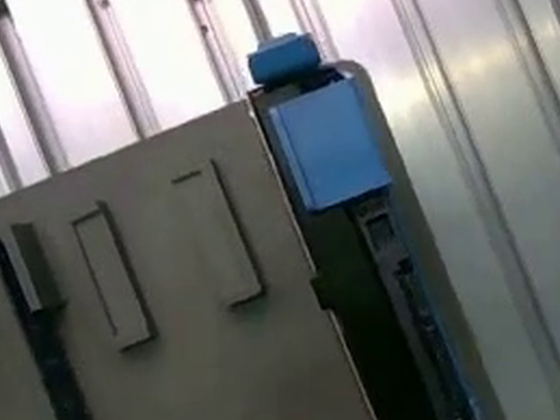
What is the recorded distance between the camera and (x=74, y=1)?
37.0 cm

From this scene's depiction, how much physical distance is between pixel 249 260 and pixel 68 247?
0.241ft

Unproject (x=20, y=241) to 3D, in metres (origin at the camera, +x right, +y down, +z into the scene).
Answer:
(-0.099, 0.012, 0.341)

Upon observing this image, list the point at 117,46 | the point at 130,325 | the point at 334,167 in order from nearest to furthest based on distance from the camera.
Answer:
the point at 334,167 < the point at 130,325 < the point at 117,46

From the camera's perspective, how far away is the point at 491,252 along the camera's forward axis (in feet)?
1.149

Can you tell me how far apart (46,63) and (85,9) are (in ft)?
0.091

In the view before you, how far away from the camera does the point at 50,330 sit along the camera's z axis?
35.1 centimetres

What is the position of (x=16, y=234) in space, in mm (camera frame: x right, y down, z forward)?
(-100, 10, 340)

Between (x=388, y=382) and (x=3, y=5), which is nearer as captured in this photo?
(x=388, y=382)

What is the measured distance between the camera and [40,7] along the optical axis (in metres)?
0.372

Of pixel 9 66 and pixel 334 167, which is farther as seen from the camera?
pixel 9 66

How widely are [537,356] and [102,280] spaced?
17.9 centimetres

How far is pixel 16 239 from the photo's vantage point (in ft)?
1.110

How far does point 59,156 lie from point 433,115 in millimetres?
158

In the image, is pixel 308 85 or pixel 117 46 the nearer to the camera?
pixel 308 85

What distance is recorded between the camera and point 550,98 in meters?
0.353

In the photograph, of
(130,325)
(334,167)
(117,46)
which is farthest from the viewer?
(117,46)

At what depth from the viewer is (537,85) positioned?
13.91 inches

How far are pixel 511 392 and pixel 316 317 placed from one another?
0.284 ft

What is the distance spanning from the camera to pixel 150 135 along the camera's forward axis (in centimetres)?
36.8

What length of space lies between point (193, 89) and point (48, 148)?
2.60 inches

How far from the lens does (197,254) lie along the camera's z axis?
1.152ft

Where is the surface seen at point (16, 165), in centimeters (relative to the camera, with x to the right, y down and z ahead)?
(-10.9, -1.8, 37.0)
